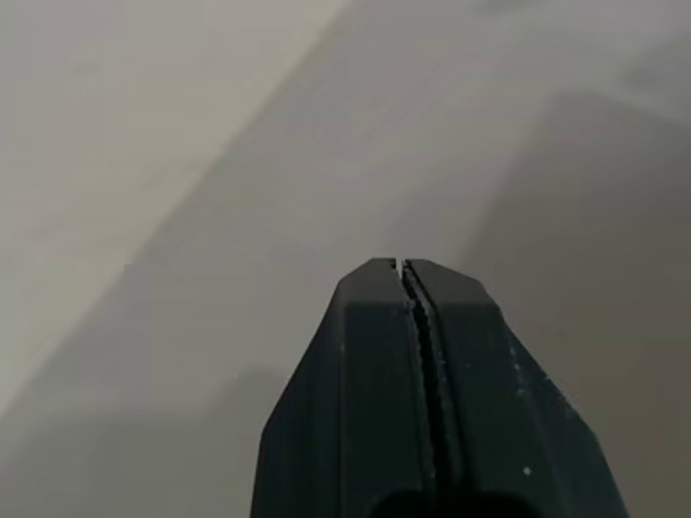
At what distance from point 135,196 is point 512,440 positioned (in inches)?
6.47

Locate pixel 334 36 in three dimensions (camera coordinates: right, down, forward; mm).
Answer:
(-4, -82, 254)

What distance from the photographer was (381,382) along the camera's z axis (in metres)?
0.066

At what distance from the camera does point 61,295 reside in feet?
0.579

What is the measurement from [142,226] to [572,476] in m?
0.155

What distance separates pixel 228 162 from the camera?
21.2 centimetres

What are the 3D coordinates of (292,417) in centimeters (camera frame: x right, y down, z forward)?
(-0.5, 1.5, 6.9)

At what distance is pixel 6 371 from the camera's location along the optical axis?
0.531ft

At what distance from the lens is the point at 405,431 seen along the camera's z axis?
0.061 m

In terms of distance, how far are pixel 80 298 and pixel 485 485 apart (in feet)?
0.464

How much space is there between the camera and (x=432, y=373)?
0.068 meters

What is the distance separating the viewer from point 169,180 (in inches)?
8.18

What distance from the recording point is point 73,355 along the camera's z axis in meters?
0.162

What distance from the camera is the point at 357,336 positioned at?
0.072 m

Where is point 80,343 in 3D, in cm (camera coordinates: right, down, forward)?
(-6.2, 2.0, 16.5)
